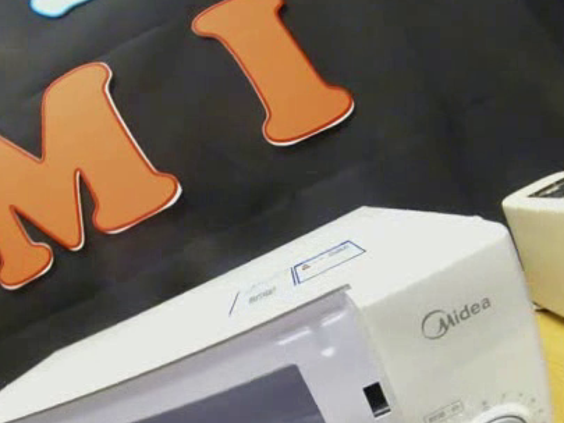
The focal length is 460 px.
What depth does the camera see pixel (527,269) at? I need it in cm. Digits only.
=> 54.7
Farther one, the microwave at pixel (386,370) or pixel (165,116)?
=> pixel (165,116)
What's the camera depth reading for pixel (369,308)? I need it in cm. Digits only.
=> 19.8
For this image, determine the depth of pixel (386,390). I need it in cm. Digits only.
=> 20.1
